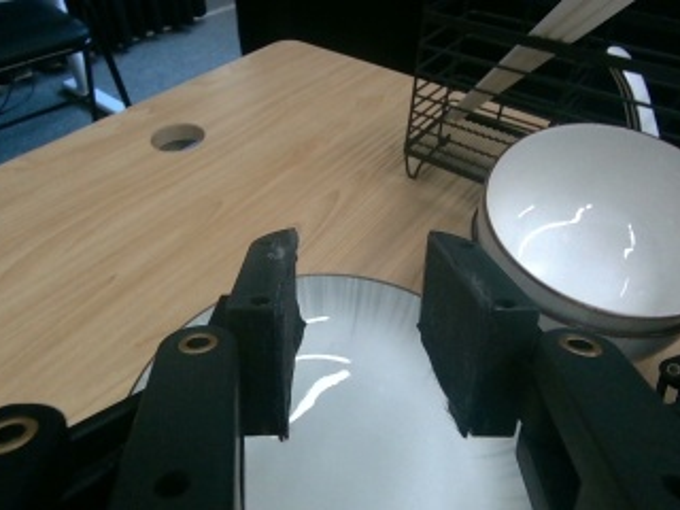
Operator: Estimate how far from the lens the point at (224, 260) is.
Robot: Approx. 31.3 cm
Operator: Could you tell me how far apart the point at (151, 109) and the point at (545, 360) really are?
Robot: Approx. 47.4 cm
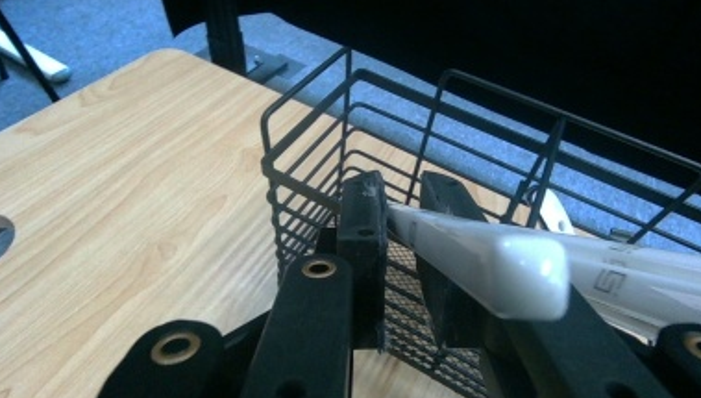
Operator: Estimate how far from the lens the point at (63, 167) is.
Robot: Approx. 31.4 cm
Operator: Could you tell me how far apart the point at (63, 167) and the point at (311, 26) really are?
Robot: Approx. 113.7 cm
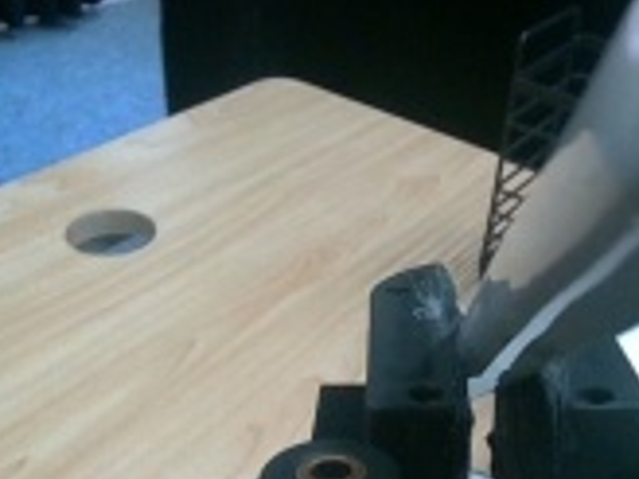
Operator: Estimate how far from the lens the point at (146, 227) is.
Robot: Approx. 50.0 cm
Operator: Could you tell me how far apart the point at (52, 122) and the point at (103, 25) really are?
Robot: Approx. 62.7 cm
